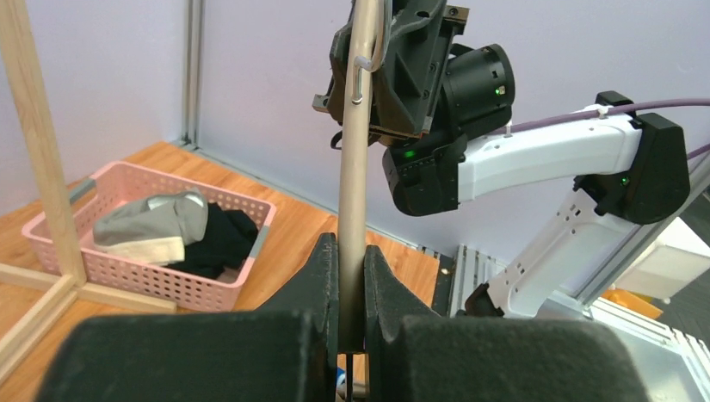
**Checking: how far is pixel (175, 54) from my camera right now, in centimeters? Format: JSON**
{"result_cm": 80.5}

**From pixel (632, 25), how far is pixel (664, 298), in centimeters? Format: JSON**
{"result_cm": 165.1}

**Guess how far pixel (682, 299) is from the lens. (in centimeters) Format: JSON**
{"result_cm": 231.7}

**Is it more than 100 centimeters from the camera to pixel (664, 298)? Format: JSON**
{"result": true}

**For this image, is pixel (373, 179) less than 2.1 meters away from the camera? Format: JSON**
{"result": true}

